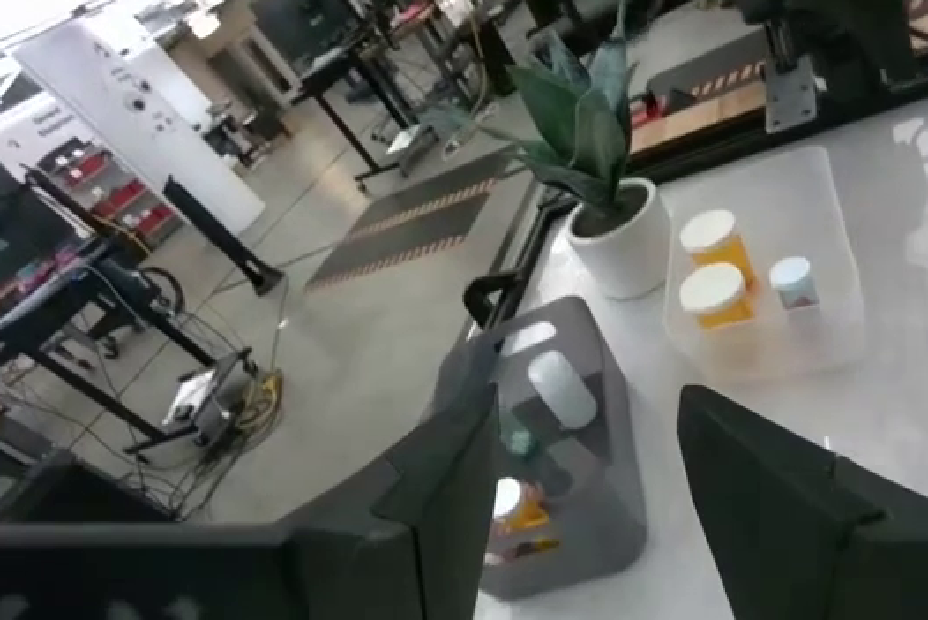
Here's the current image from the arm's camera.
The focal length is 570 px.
What distance is the white bottle @ <556, 380> from the camera at, in millimeters?
About 435 millimetres.

